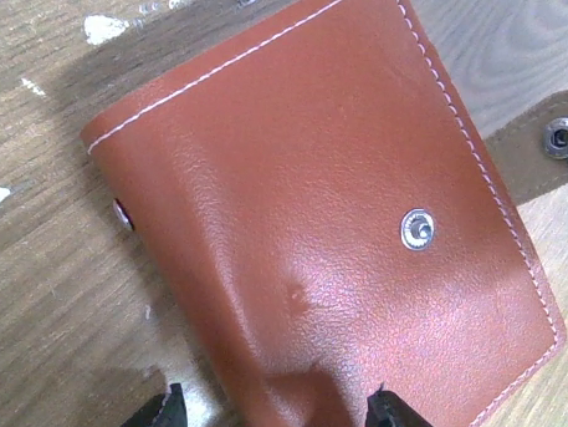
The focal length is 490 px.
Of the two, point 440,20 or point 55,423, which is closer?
point 55,423

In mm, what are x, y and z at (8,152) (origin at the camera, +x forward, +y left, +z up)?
(85, 49, 11)

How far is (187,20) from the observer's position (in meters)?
0.11

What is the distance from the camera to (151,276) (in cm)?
9.6

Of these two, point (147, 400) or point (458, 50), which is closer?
point (147, 400)

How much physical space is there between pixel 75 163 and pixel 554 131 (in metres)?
0.11

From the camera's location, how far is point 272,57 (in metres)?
0.09

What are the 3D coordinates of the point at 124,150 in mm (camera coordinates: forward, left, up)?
(83, 27, 11)

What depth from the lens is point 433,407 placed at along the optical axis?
0.346 ft

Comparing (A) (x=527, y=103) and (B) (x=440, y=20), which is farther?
(A) (x=527, y=103)

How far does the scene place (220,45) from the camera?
9.0 cm

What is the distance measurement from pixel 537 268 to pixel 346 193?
56 millimetres

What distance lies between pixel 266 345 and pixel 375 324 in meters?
0.02

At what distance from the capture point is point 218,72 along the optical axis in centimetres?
8.9

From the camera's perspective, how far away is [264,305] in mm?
90

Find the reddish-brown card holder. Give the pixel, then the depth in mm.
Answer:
(334, 232), 96 mm

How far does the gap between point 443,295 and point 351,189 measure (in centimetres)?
3.2

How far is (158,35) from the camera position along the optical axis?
0.10 m
